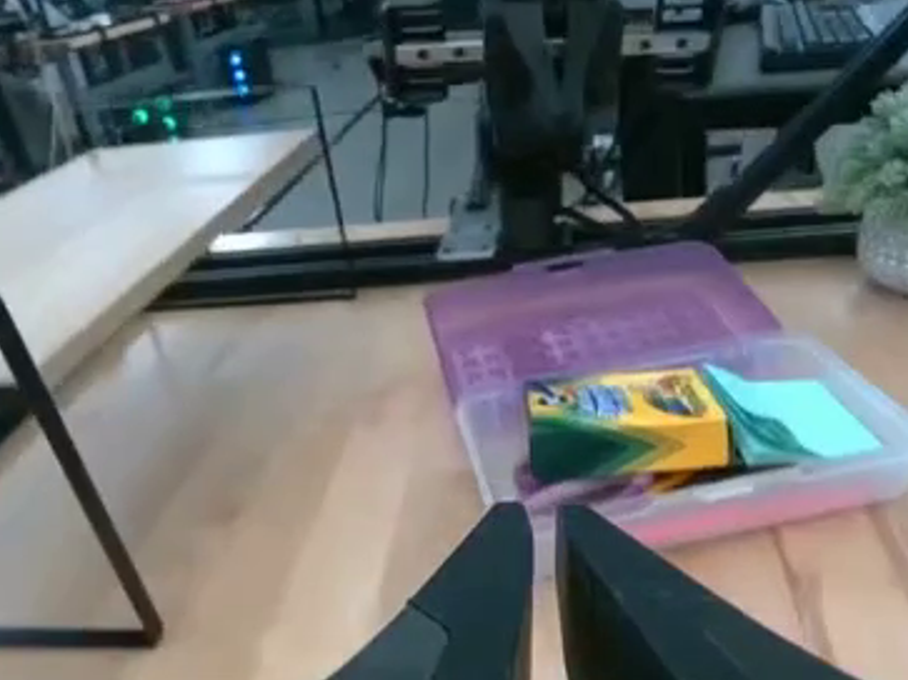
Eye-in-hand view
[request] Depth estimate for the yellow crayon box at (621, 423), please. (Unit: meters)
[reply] 0.398
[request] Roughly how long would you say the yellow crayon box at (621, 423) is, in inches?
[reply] 3.8
